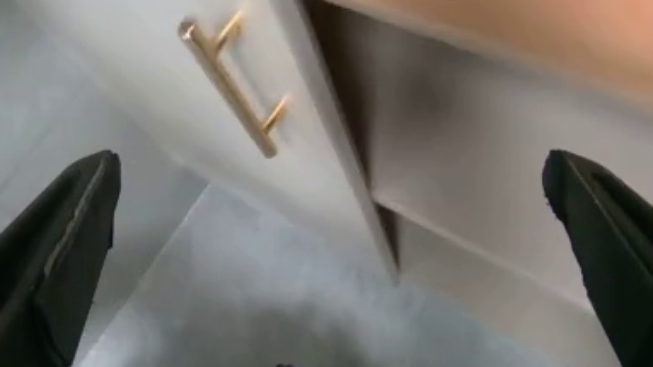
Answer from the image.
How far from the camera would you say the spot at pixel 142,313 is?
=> The camera is 1.000 meters from the spot at pixel 142,313.
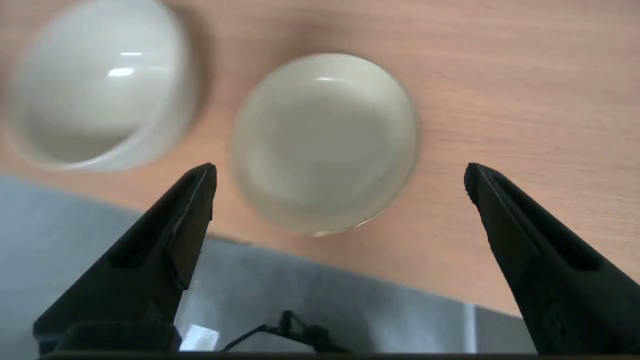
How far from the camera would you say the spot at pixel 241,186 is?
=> The camera is 0.270 meters from the spot at pixel 241,186.
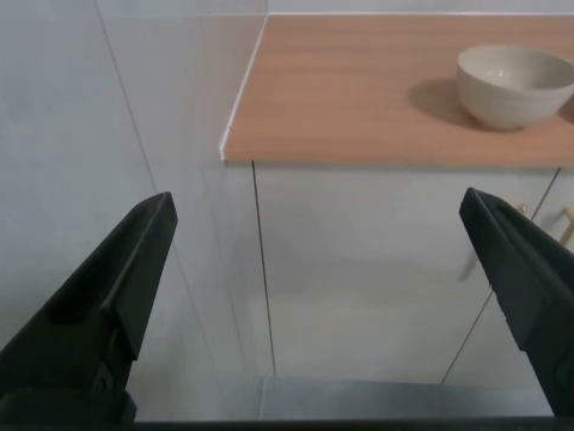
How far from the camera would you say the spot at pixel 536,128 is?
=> The camera is 0.487 meters from the spot at pixel 536,128.
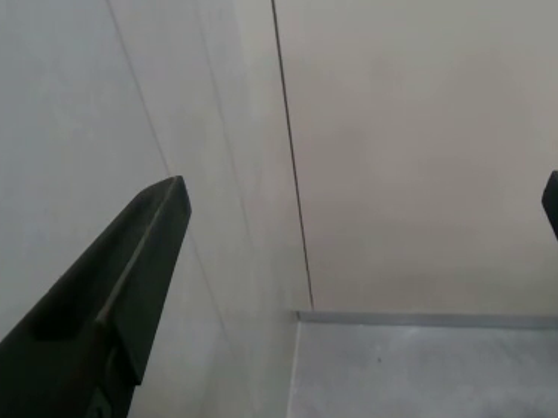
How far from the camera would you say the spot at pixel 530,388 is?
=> The camera is 0.680 meters from the spot at pixel 530,388.
